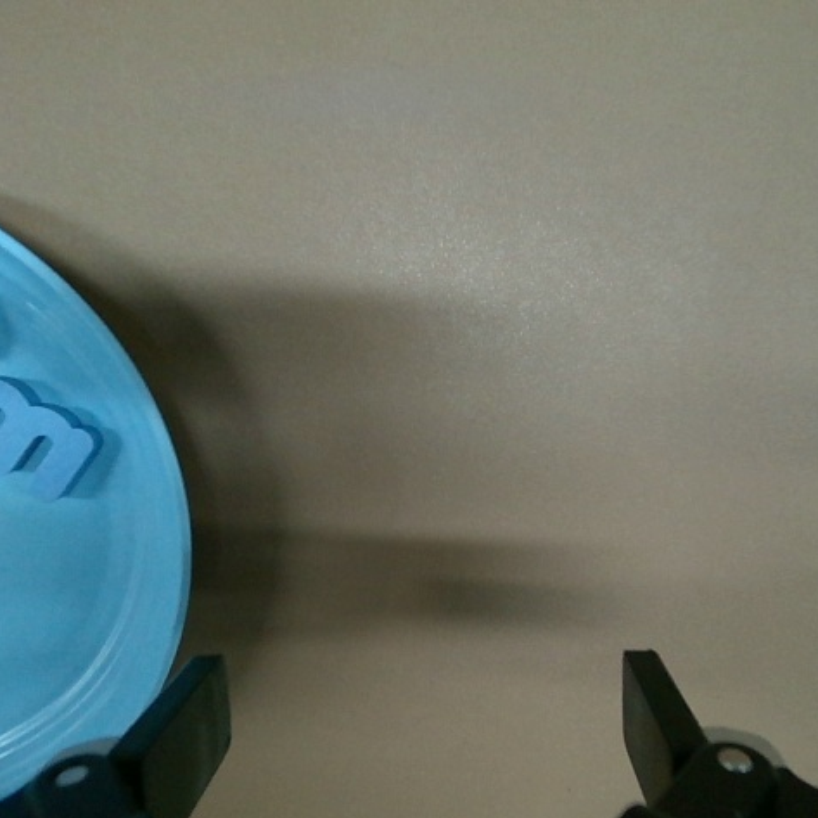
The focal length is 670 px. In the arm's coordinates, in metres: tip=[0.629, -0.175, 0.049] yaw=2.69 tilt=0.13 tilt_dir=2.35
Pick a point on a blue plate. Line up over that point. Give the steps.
Blue plate: pixel (54, 523)
Spot straight below the gripper: (415, 578)
Error right in the image ≈ -0.105 m
Error up in the image ≈ 0.026 m
Image right, in the arm's axes = (cos(yaw), sin(yaw)) = (cos(2.69), sin(2.69)) = (-0.900, 0.436)
Image up, in the arm's axes = (-sin(yaw), cos(yaw)) = (-0.436, -0.900)
Move = error right · image right + error up · image up = -0.105 · (-0.900, 0.436) + 0.026 · (-0.436, -0.900) = (0.083, -0.069) m
New position = tip + move = (0.629, -0.175) + (0.083, -0.069) = (0.712, -0.244) m
Length of the move = √(0.083² + (-0.069)²) = 0.108 m
Already lined up (within 0.02 m)? 0.108 ≥ 0.02, so no
